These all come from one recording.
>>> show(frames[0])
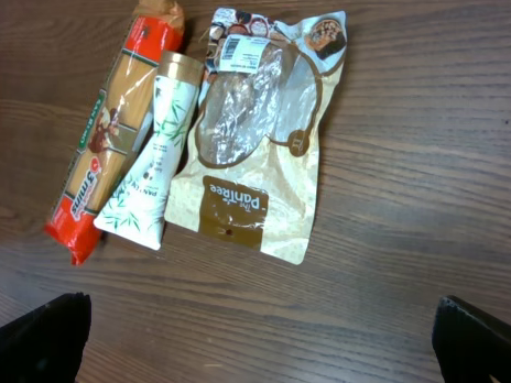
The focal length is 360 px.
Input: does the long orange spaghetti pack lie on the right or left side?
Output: Left
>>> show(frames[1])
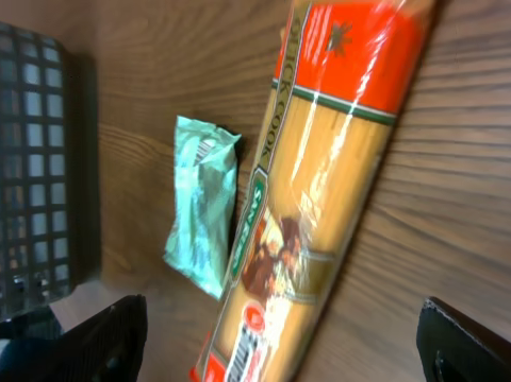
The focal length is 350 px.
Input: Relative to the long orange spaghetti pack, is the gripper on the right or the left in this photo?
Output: Left
